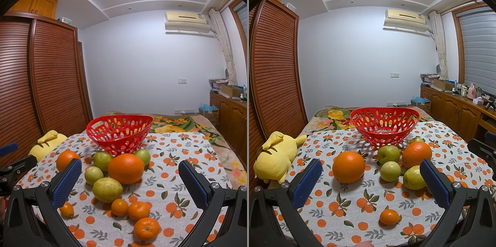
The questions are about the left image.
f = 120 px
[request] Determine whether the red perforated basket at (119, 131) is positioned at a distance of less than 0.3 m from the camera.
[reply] No.
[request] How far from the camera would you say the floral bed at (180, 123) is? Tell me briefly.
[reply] Roughly 1.192 m.
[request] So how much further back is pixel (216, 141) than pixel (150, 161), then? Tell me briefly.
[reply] Looks like 0.382 m.
